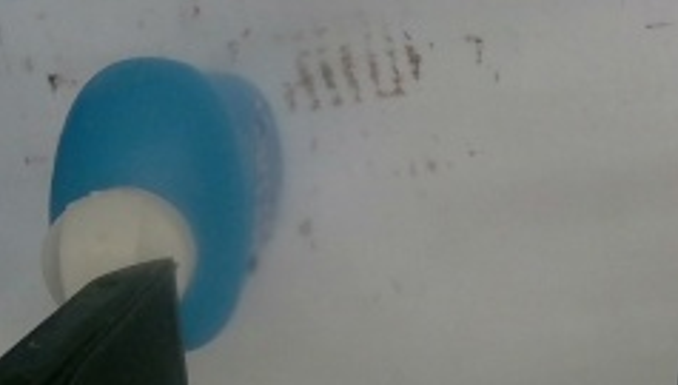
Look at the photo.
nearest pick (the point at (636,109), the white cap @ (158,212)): The white cap @ (158,212).
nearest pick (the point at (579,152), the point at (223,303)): The point at (223,303).
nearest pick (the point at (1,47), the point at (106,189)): The point at (106,189).
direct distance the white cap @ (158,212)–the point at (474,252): 0.23 m.
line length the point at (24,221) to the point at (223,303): 0.21 m.
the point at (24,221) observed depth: 0.33 m.
